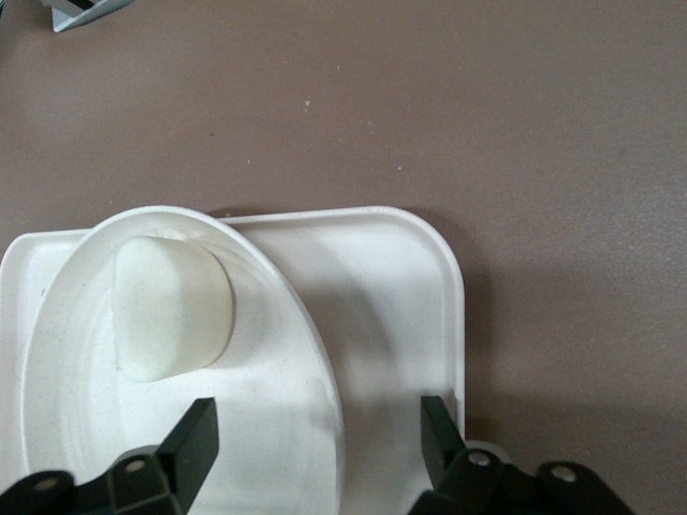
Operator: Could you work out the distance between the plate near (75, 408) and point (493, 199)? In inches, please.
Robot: 9 in
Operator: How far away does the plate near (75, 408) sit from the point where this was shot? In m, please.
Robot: 0.22 m
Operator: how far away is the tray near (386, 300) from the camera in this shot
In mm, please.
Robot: 161 mm
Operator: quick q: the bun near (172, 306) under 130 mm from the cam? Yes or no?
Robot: no
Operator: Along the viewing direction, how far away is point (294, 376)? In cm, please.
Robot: 17 cm
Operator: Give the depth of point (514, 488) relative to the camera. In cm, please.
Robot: 10 cm
